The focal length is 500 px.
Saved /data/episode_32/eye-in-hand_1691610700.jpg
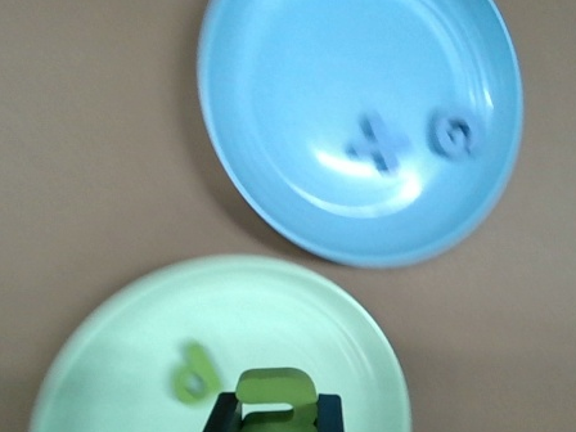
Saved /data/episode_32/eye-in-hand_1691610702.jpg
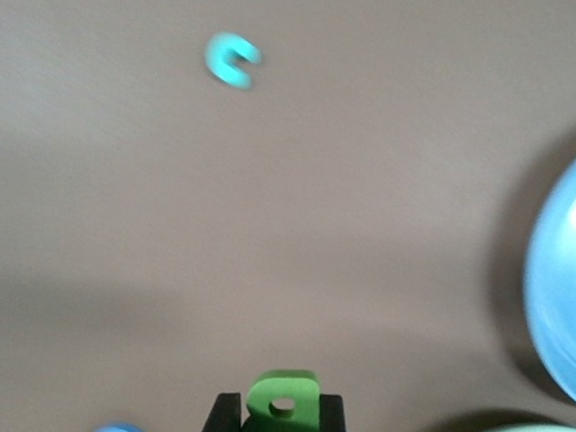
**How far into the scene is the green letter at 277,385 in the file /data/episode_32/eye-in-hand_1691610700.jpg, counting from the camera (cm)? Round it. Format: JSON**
{"value_cm": 15}

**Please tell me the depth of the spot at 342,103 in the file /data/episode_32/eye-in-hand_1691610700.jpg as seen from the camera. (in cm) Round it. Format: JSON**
{"value_cm": 30}

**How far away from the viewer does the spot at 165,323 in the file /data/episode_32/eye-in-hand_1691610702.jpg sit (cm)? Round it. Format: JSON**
{"value_cm": 30}

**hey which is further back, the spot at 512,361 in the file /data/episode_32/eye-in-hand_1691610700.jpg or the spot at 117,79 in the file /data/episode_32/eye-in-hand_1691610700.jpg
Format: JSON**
{"value": "spot at 512,361 in the file /data/episode_32/eye-in-hand_1691610700.jpg"}

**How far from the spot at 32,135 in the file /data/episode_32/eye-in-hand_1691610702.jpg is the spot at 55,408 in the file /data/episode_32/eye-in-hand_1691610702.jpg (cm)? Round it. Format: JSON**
{"value_cm": 16}

